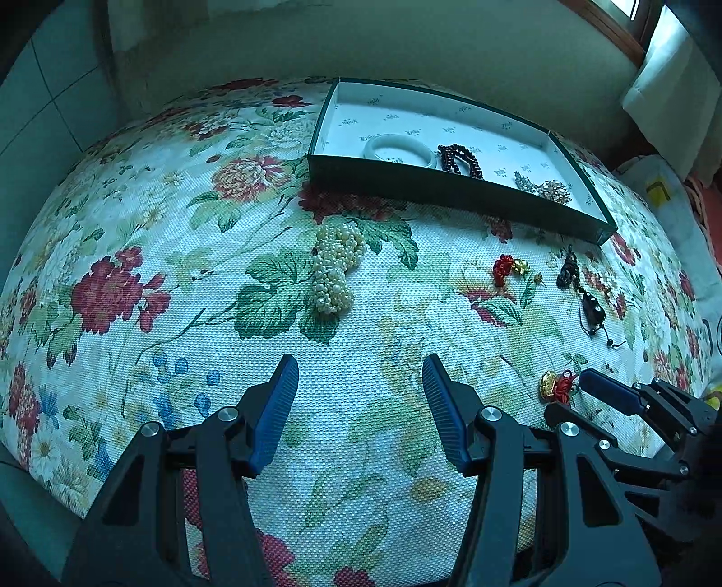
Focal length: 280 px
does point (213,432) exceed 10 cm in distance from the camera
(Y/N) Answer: N.
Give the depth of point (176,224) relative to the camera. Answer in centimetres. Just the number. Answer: 18.1
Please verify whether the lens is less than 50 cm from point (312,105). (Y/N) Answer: Y.
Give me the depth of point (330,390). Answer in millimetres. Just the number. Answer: 138
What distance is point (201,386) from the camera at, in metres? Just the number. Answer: 0.129
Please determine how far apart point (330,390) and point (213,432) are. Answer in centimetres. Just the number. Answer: 7.8
